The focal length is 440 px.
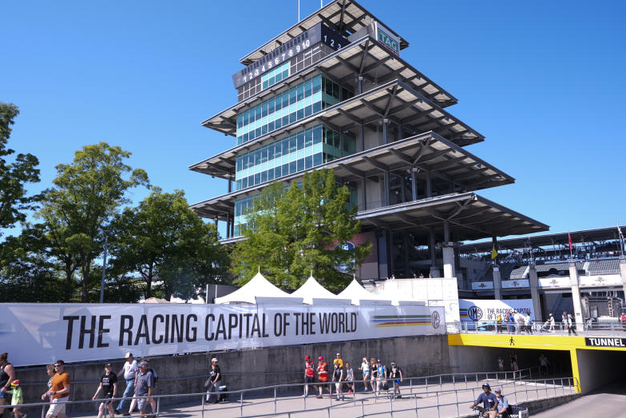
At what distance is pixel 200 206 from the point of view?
6208cm

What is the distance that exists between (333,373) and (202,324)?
22.2 ft

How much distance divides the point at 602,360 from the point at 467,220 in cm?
2133

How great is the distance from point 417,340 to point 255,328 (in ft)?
42.7

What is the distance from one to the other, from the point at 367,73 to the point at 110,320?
1808 inches

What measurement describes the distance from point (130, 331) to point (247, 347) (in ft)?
16.3

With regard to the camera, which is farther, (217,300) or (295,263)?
(295,263)

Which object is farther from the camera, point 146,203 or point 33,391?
point 146,203

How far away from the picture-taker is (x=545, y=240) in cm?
7450

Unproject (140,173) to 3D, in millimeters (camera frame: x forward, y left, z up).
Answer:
(34673, 13791, 2874)

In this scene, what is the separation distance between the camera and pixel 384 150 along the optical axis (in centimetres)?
4494

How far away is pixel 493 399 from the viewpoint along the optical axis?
1401 centimetres

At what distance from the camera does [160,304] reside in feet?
49.3

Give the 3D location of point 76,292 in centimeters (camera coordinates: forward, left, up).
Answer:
(3576, 1989, -697)

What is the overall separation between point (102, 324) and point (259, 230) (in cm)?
2108

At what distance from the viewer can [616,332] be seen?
27661 millimetres

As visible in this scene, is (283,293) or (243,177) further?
(243,177)

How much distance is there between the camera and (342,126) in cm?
5228

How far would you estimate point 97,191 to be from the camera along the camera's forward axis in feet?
106

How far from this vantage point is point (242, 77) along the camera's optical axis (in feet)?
207

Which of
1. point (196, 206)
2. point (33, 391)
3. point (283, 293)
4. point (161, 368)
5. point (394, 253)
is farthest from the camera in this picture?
point (196, 206)

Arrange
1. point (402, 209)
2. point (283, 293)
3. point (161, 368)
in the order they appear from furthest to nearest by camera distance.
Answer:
point (402, 209), point (283, 293), point (161, 368)

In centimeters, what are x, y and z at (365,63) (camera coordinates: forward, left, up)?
(5137, -597, 1668)
